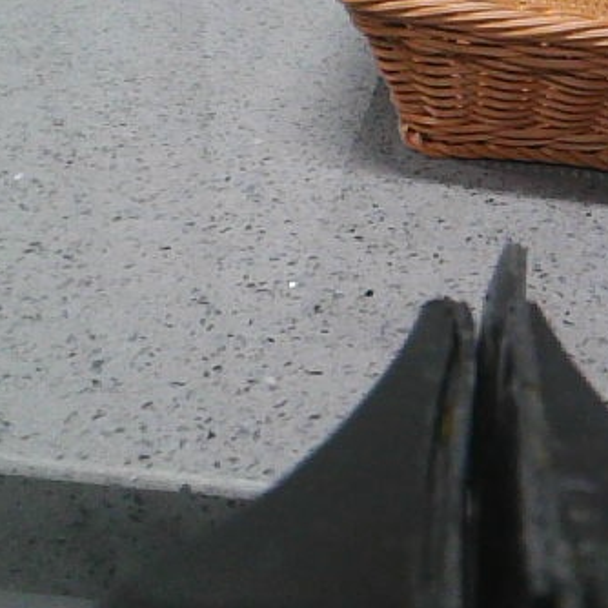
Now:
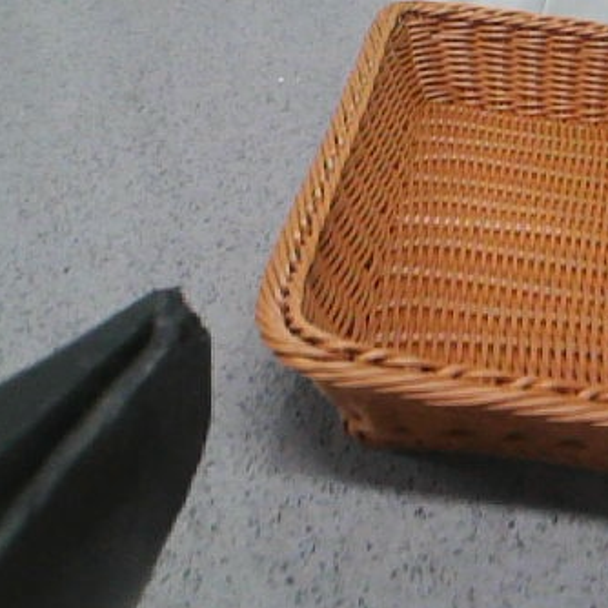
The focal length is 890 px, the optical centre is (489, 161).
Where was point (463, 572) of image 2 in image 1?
[541, 242]
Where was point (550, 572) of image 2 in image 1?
out of view
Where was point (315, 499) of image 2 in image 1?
[380, 187]
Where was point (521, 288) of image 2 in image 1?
hidden
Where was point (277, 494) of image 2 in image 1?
[339, 181]
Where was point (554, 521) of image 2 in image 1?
out of view
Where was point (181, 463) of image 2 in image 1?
on the gripper
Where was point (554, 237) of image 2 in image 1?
out of view
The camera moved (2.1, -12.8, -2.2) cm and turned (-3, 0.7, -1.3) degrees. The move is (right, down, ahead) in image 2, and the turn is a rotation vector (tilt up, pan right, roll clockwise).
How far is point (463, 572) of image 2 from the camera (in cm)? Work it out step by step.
Same point in image 1: (541, 242)
Lens distortion: small
With the camera's turn undone = (541, 242) rotated by (3, -0.7, 1.3) degrees = (529, 196)
Disparity in y = 196 - 572 = -376 px
Pixels from centre = 196 - 161 = 35 px
Depth = (focal length * move down - pixels from centre * move ahead) / disparity = (890 * (-12.8) - 35 * (-2.2)) / (-376) = (-11392 - (-77)) / (-376) = -11315 / (-376) = 30.1 cm
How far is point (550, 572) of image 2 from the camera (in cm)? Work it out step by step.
Same point in image 1: out of view, so can't triangulate
Depth ~ 30.8 cm
